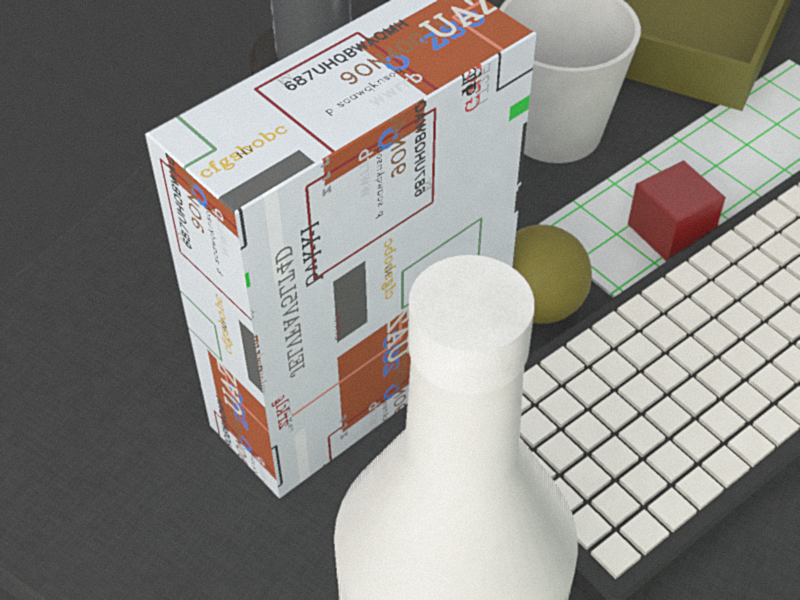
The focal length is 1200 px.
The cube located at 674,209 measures 4.9cm across.
